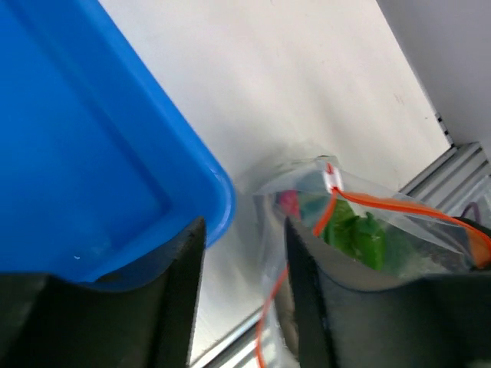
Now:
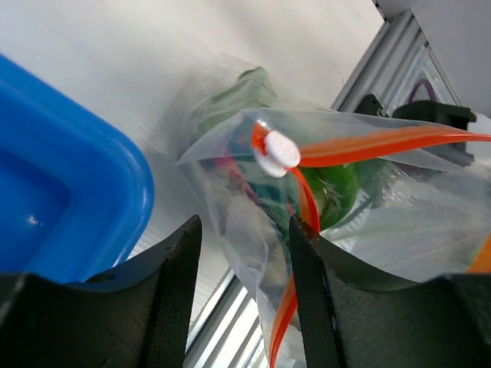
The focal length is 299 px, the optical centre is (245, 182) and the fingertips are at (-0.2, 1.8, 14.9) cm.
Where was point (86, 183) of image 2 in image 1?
[187, 196]
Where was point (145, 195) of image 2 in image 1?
[229, 209]
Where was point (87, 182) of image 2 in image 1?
[188, 196]
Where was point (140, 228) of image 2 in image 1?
[217, 232]
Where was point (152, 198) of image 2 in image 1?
[231, 214]
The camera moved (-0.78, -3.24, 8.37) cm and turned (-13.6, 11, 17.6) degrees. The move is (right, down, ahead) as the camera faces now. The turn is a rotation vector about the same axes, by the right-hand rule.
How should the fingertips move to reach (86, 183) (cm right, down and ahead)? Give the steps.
Same point in image 1: (187, 196)
Lens distortion: small
With the camera's turn undone = (187, 196) rotated by (13.6, -11, -17.6) degrees = (120, 152)
Shift in x = 120 - 86 = 34 px
Pixels from centre = 120 - 245 = -125 px
Depth = (focal length * move right - pixels from centre * move ahead) / shift = (299 * (-0.78) - (-125) * 8.37) / 34 = (-233.22 - (-1046.25)) / 34 = 813.03 / 34 = 23.9 cm
Right of the camera = (x - centre x) * depth / focal length = (86 - 245) * 23.9 / 299 = -12.7 cm
Down from the camera = (y - centre y) * depth / focal length = (183 - 182) * 23.9 / 299 = 0.1 cm
Offset = (right, down, depth) - fingertips = (-12.7, 0.1, 23.9) - (-0.2, 1.8, 14.9) = (-12.5, -1.7, 9.0) cm
Between the fingers? no
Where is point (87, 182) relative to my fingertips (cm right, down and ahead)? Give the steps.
Same point in image 1: (188, 196)
Lens distortion: small
With the camera's turn undone = (188, 196) rotated by (13.6, -11, -17.6) degrees = (121, 151)
Shift in x = 121 - 87 = 34 px
Pixels from centre = 121 - 245 = -124 px
Depth = (focal length * move right - pixels from centre * move ahead) / shift = (299 * (-0.78) - (-124) * 8.37) / 34 = (-233.22 - (-1037.88)) / 34 = 804.66 / 34 = 23.7 cm
Right of the camera = (x - centre x) * depth / focal length = (87 - 245) * 23.7 / 299 = -12.5 cm
Down from the camera = (y - centre y) * depth / focal length = (182 - 182) * 23.7 / 299 = 0.0 cm
Offset = (right, down, depth) - fingertips = (-12.5, 0.0, 23.7) - (-0.2, 1.8, 14.9) = (-12.3, -1.8, 8.8) cm
Between the fingers? no
